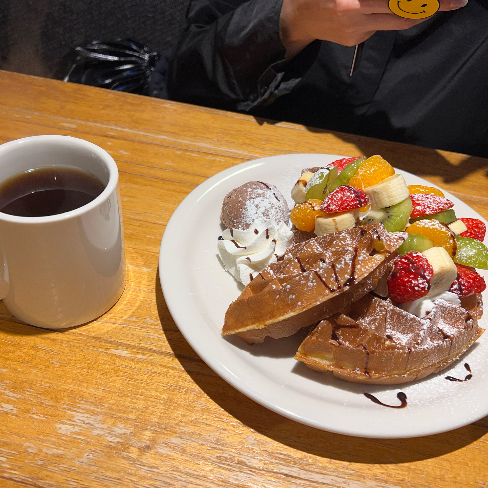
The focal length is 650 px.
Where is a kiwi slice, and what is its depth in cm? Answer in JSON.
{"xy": [391, 216], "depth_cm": 49.4}
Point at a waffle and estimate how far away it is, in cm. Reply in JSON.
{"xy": [391, 340], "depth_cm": 43.2}
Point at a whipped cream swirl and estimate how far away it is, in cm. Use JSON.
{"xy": [253, 248], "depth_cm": 50.8}
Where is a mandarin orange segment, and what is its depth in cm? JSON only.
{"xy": [435, 234], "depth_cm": 47.9}
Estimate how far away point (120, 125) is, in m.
0.654
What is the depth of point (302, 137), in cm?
67.7
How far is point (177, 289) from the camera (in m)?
0.456
